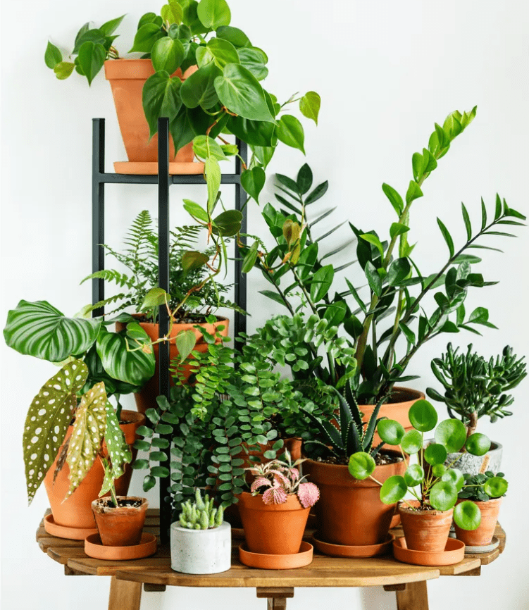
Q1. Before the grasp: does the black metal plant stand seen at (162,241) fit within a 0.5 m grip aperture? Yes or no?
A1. Yes.

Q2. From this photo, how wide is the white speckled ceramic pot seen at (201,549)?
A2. Roughly 0.08 m.

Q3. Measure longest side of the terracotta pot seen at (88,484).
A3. Roughly 0.19 m.

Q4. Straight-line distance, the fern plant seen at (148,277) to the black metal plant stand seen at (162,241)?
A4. Roughly 0.14 m.

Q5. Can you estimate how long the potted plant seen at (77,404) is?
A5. Roughly 0.29 m.

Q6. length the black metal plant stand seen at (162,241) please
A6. Roughly 0.60 m.

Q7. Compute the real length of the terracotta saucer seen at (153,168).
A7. Roughly 0.13 m.

